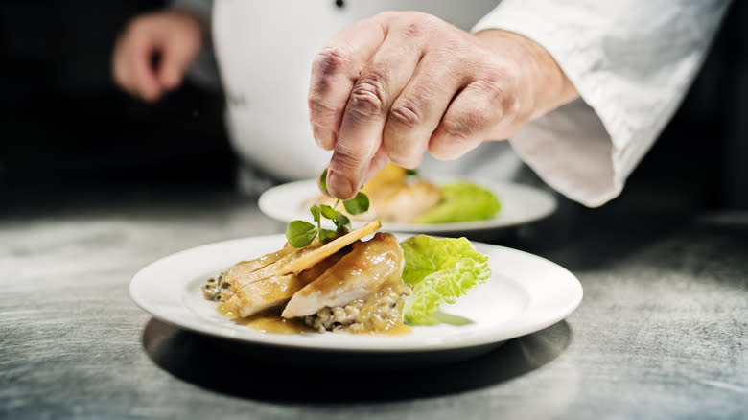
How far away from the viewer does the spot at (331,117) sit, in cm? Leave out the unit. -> 61.5
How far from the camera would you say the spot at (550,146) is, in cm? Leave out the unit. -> 85.4
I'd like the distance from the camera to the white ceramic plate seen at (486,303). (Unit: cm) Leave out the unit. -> 62.8
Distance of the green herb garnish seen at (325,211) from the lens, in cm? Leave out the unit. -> 62.4
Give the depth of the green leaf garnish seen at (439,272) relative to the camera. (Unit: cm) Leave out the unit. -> 61.2
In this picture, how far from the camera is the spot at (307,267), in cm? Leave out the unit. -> 59.2
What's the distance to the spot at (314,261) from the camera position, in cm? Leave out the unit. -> 58.8
